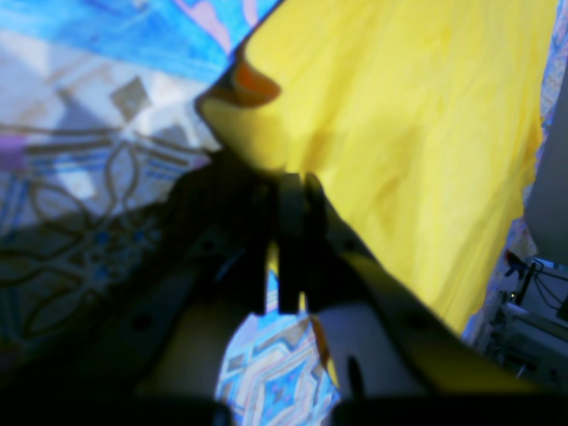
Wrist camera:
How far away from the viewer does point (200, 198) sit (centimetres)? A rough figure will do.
10 centimetres
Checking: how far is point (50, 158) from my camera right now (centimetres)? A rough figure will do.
7 centimetres
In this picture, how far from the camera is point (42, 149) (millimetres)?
67 millimetres
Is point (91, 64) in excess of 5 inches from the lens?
no
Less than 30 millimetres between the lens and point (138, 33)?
no
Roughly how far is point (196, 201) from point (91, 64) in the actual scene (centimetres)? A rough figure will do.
4 centimetres
